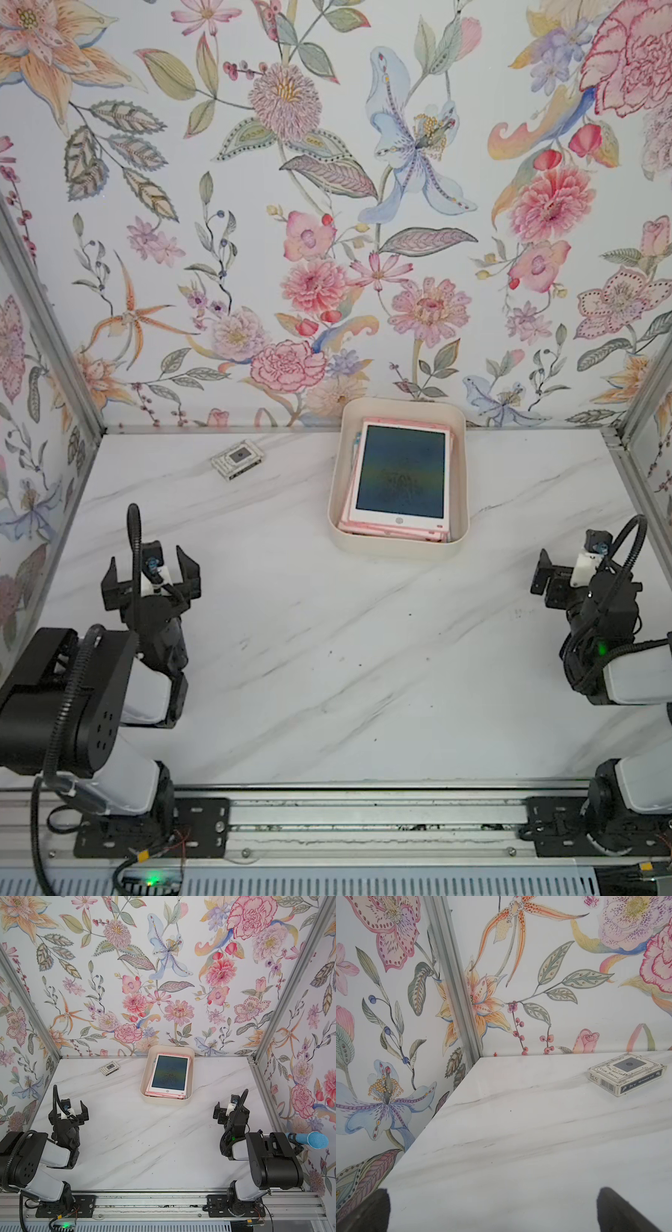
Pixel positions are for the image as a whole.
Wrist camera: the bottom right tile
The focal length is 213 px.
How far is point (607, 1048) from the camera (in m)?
0.466
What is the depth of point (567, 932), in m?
0.390
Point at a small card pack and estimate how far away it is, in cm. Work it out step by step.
Location: (627, 1073)
Edges: (597, 1085), (655, 1062)
Span in pixels = √((655 − 597)² + (1085 − 1062)²) = 62 px
Real span ≈ 9.6 cm
Depth = focal length × real span ÷ span in pixels = 213 × 9.6 ÷ 62 = 33.0 cm
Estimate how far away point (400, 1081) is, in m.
0.378
